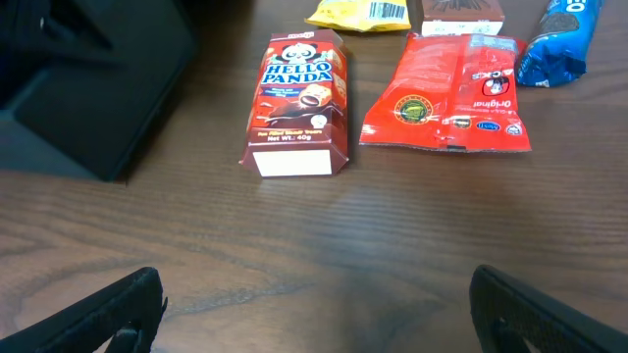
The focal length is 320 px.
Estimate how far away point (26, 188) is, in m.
0.265
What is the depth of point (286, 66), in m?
0.258
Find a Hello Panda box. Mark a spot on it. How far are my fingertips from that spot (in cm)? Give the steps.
Where the fingertips would meet: pixel (310, 292), depth ~ 9.5 cm
Hello Panda box: pixel (295, 147), depth ~ 21.3 cm
Forward = object depth - fingertip depth = 21.3 - 9.5 = 11.8 cm
Right of the fingertips ~ -1.0 cm
Down from the fingertips ~ -5.3 cm
Straight-line distance = sqrt(forward**2 + right**2 + down**2) = sqrt(11.8**2 + (-1.0)**2 + (-5.3)**2) = 13.0 cm
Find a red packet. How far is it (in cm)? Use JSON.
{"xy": [444, 109], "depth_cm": 23.0}
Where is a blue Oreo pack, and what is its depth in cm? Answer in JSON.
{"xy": [552, 65], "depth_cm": 26.2}
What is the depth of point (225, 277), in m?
0.209
